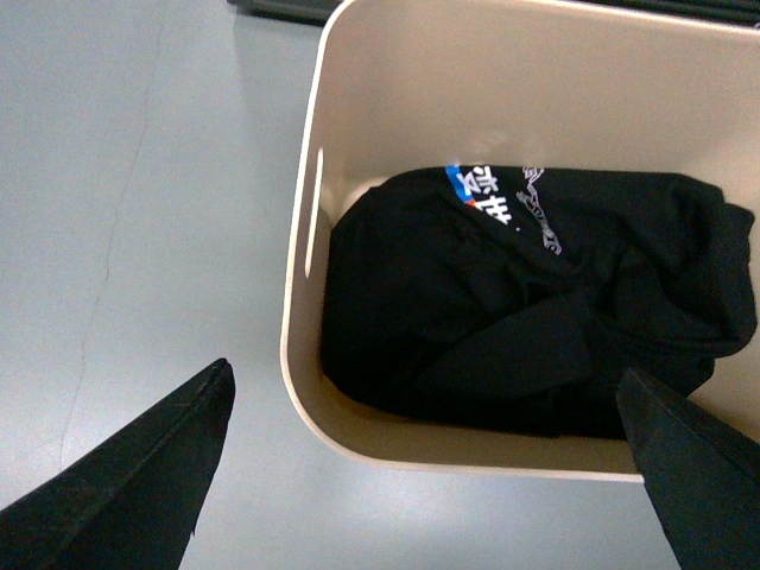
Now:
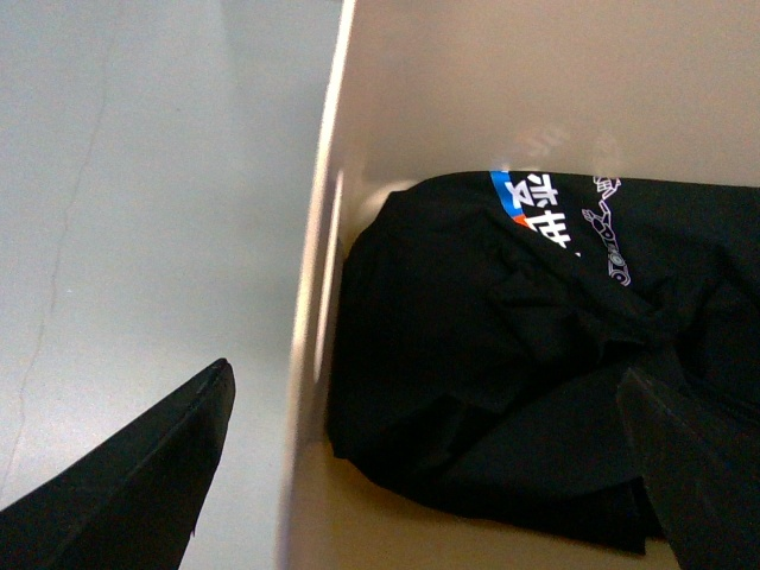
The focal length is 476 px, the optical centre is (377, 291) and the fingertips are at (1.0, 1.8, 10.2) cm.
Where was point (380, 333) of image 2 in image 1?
[359, 287]
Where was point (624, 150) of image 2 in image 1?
[546, 146]
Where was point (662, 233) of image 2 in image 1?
[578, 209]
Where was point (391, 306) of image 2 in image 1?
[367, 268]
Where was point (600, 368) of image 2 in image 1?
[528, 307]
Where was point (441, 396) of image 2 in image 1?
[406, 331]
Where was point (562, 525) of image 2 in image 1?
[498, 421]
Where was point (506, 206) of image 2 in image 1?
[459, 193]
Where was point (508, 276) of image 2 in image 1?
[460, 244]
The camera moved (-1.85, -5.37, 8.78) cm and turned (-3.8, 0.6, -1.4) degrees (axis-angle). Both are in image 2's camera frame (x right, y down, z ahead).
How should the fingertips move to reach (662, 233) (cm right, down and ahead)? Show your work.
Match in image 1: (578, 209)
Lens distortion: small
Corrected for the turn = (578, 209) rotated by (3.8, -0.6, 1.4) degrees = (577, 181)
Shift in x = 577 − 662 = -85 px
Pixels from centre = 577 − 377 = 200 px
Depth = (focal length × move right − pixels from centre × move ahead) / shift = (476 × (-1.85) − 200 × 8.78) / (-85) = (-880.6 − 1756) / (-85) = -2636.6 / (-85) = 31.0 cm
Right of the camera ≈ 18.7 cm
Down from the camera ≈ -3.9 cm
Offset = (right, down, depth) − fingertips = (18.7, -3.9, 31.0) − (1.0, 1.8, 10.2) = (17.7, -5.7, 20.8) cm
Between the fingers? no
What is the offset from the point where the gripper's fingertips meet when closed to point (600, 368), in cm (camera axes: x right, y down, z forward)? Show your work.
Match in image 1: (528, 307)
Lens distortion: small
Corrected for the turn = (528, 307) rotated by (3.8, -0.6, 1.4) degrees = (522, 279)
Shift in y = 279 − 368 = -89 px
Pixels from centre = 279 − 291 = -12 px
Depth = (focal length × move down − pixels from centre × move ahead) / shift = (476 × (-5.37) − (-12) × 8.78) / (-89) = (-2556.12 − (-105.36)) / (-89) = -2450.76 / (-89) = 27.5 cm
Right of the camera = (x − centre x) × depth / focal length = (600 − 377) × 27.5 / 476 = 12.9 cm
Down from the camera = (y − centre y) × depth / focal length = (368 − 291) × 27.5 / 476 = 4.4 cm
Offset = (right, down, depth) − fingertips = (12.9, 4.4, 27.5) − (1.0, 1.8, 10.2) = (11.9, 2.6, 17.3) cm
Between the fingers? no
